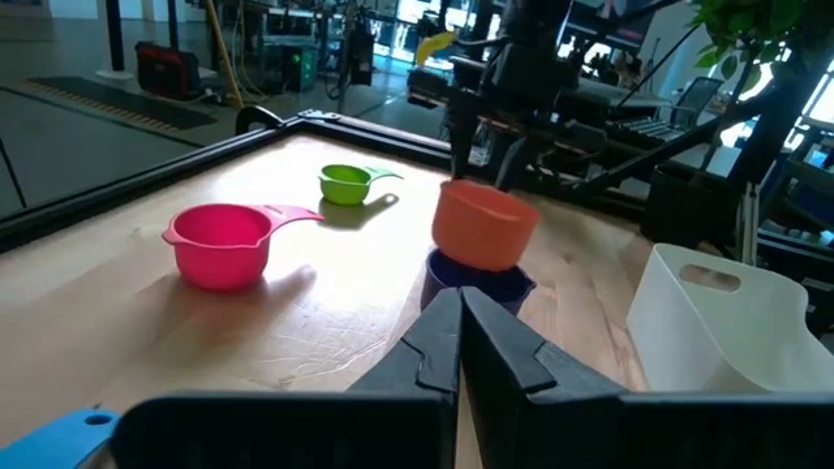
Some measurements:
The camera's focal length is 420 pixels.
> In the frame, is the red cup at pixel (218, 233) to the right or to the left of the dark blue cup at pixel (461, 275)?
left
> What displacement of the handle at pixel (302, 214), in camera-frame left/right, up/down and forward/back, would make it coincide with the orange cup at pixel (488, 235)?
167 mm to the right; 22 mm down; 111 mm back
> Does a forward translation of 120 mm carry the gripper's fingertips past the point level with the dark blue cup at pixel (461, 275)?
no
